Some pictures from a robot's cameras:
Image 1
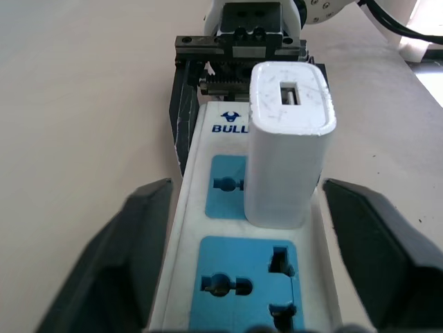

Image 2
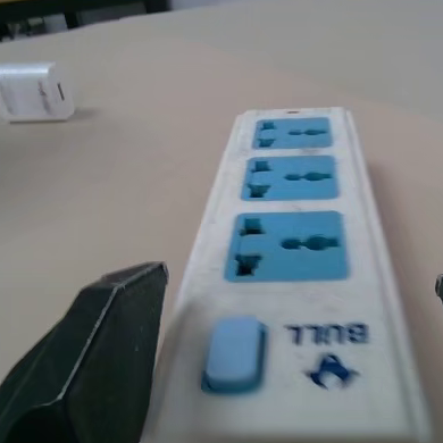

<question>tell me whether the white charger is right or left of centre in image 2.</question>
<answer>left</answer>
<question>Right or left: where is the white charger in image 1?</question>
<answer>right</answer>
